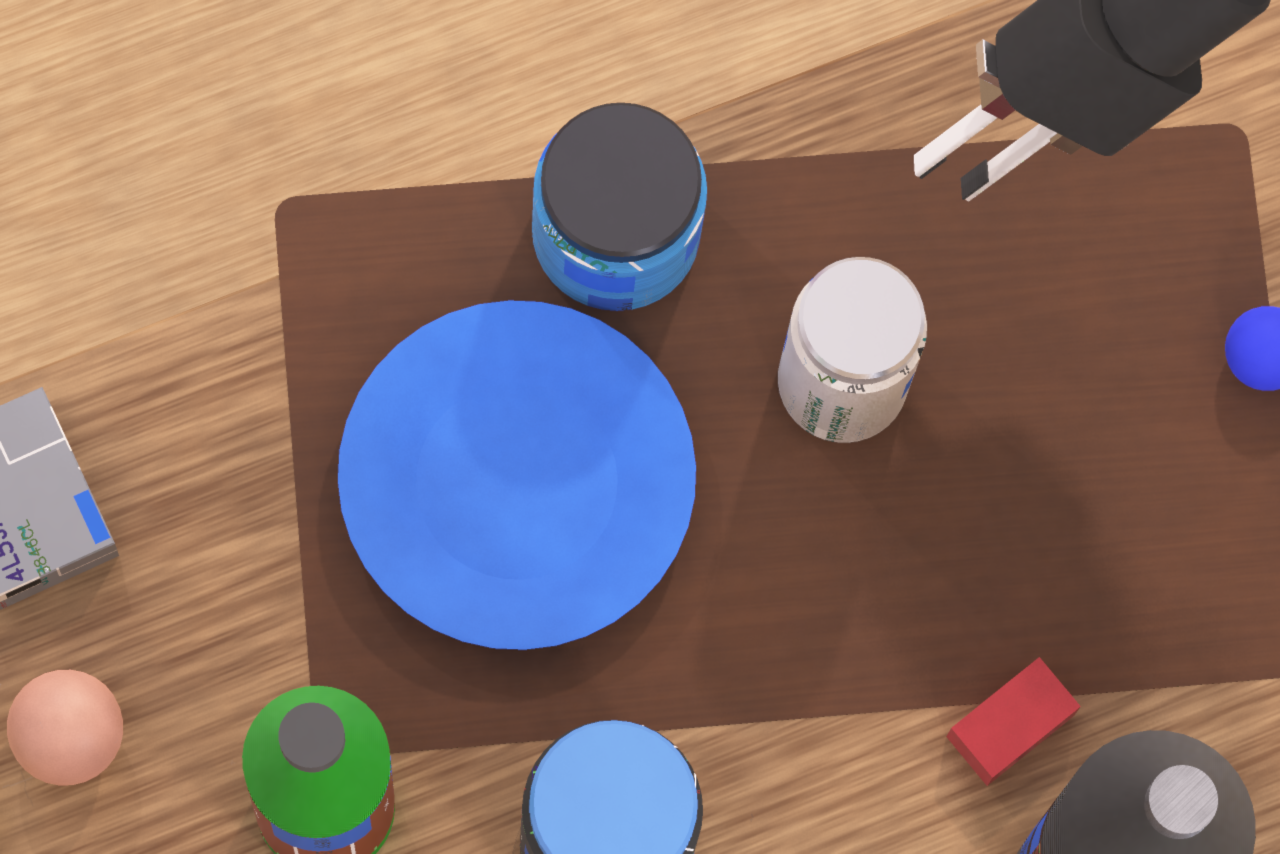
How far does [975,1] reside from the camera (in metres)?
3.360

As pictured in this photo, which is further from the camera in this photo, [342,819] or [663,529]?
[663,529]

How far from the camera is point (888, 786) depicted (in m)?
2.385

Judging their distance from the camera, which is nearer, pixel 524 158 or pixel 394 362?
pixel 394 362

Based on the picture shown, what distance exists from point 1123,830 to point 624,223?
42.7 centimetres

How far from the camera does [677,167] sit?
2.354 meters

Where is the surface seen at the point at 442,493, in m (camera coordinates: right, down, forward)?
(-0.099, 0.033, 2.408)

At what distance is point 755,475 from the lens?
95.25 inches

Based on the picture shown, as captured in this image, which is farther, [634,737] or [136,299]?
[136,299]

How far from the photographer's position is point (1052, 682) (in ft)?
7.786

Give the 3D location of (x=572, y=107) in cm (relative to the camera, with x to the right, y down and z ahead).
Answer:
(-4.7, -22.2, 333.2)

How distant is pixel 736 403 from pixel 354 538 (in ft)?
0.680

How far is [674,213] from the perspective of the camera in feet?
7.704

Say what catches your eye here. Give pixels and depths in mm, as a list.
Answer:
- ball (65, 727): 2322 mm

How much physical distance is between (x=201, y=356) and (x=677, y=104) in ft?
3.156

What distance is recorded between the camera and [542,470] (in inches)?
94.97

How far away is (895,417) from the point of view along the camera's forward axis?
7.942 feet

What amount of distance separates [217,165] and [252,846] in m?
1.028
